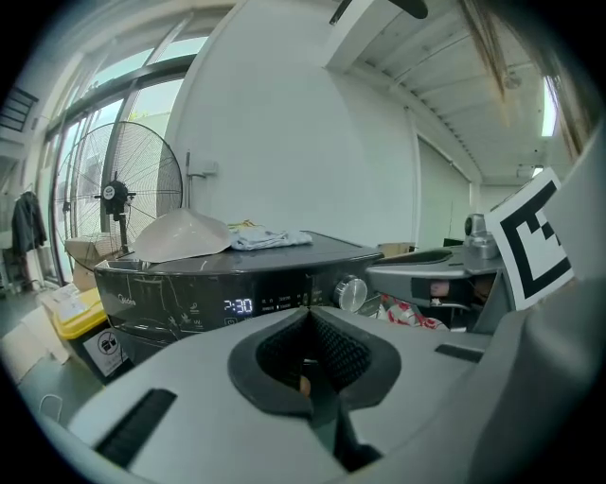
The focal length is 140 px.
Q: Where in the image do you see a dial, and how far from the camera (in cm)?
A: (350, 293), 22.3 cm
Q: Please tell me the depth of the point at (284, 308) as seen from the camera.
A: 19.9 cm
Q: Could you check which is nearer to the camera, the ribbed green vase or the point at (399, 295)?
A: not in frame
